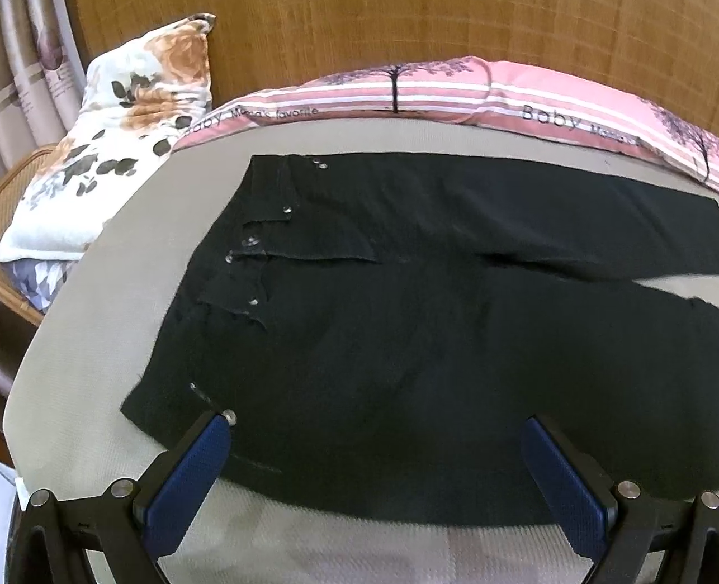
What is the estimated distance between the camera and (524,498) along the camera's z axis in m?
0.156

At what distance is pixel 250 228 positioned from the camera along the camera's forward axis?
322 mm

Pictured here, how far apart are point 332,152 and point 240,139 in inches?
7.51

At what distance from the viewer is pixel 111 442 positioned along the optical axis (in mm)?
205

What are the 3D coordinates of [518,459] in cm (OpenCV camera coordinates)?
(9.5, 9.9, 17.3)

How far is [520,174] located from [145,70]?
0.763 m

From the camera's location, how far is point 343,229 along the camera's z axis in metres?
0.306

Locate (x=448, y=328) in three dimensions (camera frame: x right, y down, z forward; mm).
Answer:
(62, 26, 236)

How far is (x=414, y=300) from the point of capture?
253 mm

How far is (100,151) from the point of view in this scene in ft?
1.691

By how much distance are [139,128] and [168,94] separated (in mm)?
96

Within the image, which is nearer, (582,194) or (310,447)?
(310,447)

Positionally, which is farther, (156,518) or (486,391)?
(486,391)

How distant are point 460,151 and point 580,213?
17.7 centimetres

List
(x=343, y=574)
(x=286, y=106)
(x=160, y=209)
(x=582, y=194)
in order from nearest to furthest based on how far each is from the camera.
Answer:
1. (x=343, y=574)
2. (x=582, y=194)
3. (x=160, y=209)
4. (x=286, y=106)

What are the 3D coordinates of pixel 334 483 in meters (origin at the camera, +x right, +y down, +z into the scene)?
(-0.015, 0.108, 0.174)

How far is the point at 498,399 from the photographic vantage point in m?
0.199

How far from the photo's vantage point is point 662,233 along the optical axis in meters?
0.294

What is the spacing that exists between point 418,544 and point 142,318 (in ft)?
0.990

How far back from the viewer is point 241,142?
505mm

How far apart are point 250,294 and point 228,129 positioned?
0.412 metres

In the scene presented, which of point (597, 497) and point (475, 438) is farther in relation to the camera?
point (475, 438)

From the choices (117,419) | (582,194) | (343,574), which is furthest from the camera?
(582,194)
